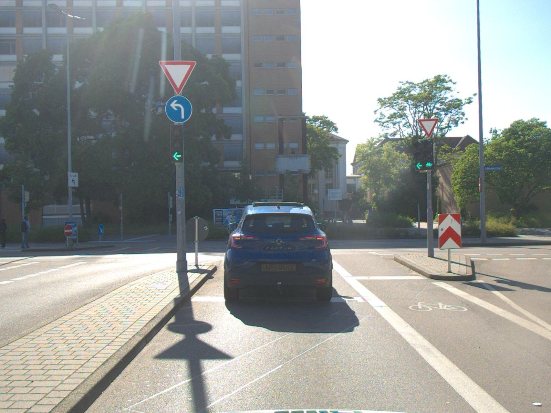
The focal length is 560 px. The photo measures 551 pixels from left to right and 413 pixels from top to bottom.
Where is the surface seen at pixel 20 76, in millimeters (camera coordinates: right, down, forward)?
(-22407, -10889, 49444)

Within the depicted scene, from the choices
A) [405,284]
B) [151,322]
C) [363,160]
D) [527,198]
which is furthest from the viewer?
[363,160]

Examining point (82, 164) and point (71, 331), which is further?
point (82, 164)

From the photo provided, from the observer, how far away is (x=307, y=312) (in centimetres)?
814

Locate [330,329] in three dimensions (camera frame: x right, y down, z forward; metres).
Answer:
(0.69, 1.48, 7.03)

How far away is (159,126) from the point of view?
49284 millimetres

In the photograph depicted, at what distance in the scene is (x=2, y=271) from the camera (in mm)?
15418

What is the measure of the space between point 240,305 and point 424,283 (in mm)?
4411

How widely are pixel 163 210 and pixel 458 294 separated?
55604 millimetres

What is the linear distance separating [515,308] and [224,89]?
1902 inches

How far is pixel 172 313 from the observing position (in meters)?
7.71

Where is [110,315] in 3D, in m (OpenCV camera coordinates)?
(-2.12, 1.33, 7.20)

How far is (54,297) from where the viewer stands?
9.88 metres

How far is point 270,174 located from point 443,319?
71053 mm

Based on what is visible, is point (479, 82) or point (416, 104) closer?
point (479, 82)

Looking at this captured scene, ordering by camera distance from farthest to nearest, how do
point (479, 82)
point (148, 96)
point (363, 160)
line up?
point (363, 160), point (148, 96), point (479, 82)

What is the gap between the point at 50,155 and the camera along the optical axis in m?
49.8

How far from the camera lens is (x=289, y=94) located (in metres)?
78.6

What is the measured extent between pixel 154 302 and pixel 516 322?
5.11m

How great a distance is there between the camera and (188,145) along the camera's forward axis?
5295cm

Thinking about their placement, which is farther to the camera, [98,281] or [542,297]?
[98,281]

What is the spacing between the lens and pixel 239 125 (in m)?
78.5

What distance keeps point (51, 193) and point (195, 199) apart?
13344 millimetres
